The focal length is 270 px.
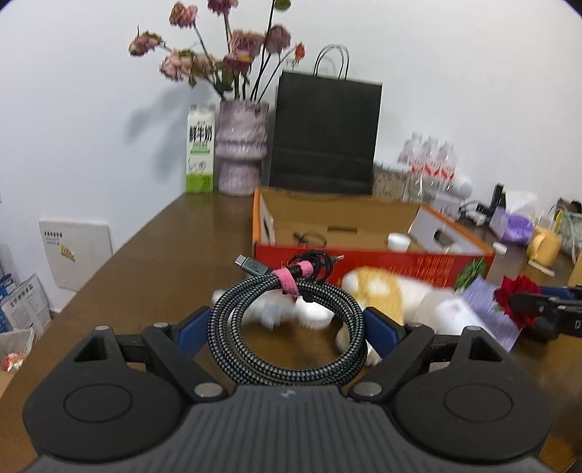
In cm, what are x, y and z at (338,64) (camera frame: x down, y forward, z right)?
(-50.4, 63.6, 14.1)

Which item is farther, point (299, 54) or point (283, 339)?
point (299, 54)

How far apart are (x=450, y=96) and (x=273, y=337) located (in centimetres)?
87.2

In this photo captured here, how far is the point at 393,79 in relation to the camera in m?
0.649

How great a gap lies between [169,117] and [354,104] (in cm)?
52.5

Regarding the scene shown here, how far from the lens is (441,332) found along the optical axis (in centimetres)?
18.9

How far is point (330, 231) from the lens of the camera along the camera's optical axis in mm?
501

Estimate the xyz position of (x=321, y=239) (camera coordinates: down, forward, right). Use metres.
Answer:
(-0.006, 0.465, 0.056)

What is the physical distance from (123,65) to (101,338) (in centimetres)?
91.6

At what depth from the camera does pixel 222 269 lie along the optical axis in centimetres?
35.3

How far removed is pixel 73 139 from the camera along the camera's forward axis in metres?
0.683

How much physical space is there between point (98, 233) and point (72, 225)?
0.142m

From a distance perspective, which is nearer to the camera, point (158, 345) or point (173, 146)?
point (158, 345)

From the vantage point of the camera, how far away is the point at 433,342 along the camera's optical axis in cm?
8.6

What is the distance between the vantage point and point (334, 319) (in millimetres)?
277

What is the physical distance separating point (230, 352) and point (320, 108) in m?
0.620

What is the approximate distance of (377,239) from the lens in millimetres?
491

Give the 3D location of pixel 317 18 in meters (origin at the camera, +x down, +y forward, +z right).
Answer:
(-0.642, 0.572, 0.082)

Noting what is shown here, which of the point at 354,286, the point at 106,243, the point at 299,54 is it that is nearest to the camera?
the point at 354,286

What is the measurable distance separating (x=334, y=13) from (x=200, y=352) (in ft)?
2.819

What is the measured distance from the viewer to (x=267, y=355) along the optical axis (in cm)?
22.6

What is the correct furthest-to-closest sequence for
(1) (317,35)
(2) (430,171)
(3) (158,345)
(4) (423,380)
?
(2) (430,171) > (1) (317,35) > (3) (158,345) > (4) (423,380)

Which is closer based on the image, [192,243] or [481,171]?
[192,243]
